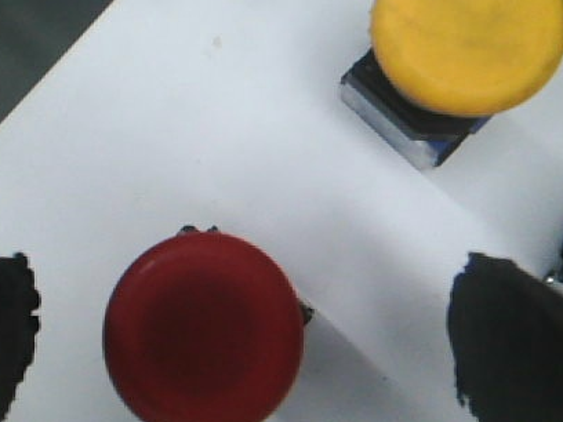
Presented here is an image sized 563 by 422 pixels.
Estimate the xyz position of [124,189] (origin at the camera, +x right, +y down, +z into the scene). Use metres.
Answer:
(-0.049, -0.007, 0.211)

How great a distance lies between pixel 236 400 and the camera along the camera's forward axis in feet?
0.397

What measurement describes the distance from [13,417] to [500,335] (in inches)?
6.55

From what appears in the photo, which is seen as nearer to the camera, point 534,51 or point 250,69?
point 534,51

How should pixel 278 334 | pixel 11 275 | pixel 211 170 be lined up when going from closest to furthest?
pixel 11 275
pixel 278 334
pixel 211 170

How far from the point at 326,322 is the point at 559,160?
87 mm

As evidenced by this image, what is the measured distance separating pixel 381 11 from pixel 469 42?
1.9cm

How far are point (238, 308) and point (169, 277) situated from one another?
0.044ft

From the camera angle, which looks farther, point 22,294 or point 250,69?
point 250,69

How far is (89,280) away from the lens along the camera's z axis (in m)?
0.212

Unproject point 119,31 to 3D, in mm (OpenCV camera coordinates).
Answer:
(-52, -58, 211)

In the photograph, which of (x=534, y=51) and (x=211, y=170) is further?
(x=211, y=170)

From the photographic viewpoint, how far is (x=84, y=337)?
0.213 meters

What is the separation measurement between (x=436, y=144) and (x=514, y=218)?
45mm

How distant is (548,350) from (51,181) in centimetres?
16.3

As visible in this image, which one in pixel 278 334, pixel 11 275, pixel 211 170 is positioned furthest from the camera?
pixel 211 170

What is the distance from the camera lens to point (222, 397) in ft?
0.396

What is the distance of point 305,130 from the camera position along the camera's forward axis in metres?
0.212

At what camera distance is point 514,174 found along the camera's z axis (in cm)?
21.4

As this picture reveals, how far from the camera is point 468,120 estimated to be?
0.597 feet

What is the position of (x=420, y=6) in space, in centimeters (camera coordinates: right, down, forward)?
(2.9, -4.2, 13.8)

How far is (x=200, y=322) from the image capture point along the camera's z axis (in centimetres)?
12.2

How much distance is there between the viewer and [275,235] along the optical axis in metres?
0.211
